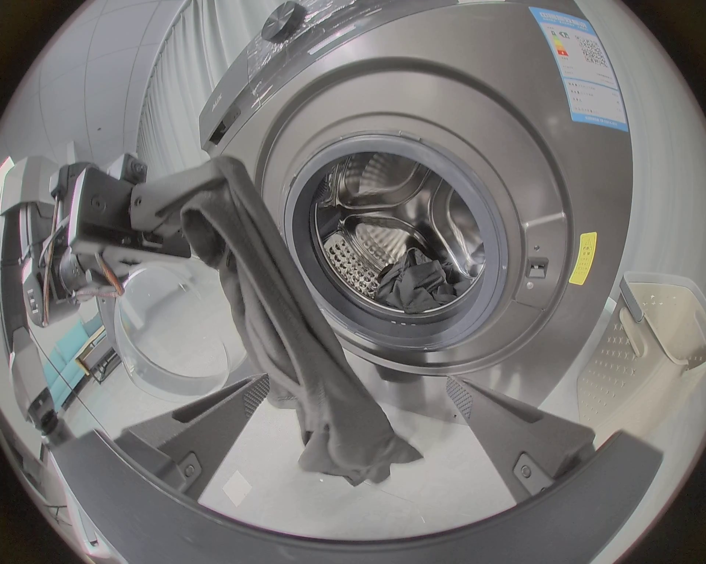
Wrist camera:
- What's the camera depth reading for the spot at <523, 270>? In centimetres, please.
- 15.7 cm.
- The spot at <454, 147> — depth? In centimetres, please.
- 13.5 cm.
- What's the depth to the spot at <431, 267>? In centimetres, please.
- 38.1 cm.
- Farther one, the spot at <291, 425> or the spot at <394, 336>?
- The spot at <291, 425>.
- Estimate the camera's range to the spot at <470, 309>. In centimetres, please.
- 21.5 cm.
- Tell me the distance from the viewpoint to the spot at <431, 141>. In centimetres, please.
- 14.1 cm.
- How much is the distance from the spot at <431, 141> to the spot at <523, 270>? In centimetres, please.
- 15.6 cm.
